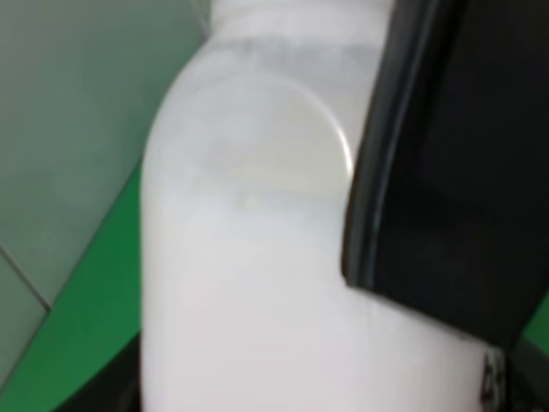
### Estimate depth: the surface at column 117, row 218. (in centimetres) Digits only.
56.3

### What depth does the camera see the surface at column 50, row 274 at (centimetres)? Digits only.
51.4

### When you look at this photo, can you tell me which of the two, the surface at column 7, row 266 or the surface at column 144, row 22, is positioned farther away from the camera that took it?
surface at column 144, row 22

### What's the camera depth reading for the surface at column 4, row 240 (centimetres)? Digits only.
46.4

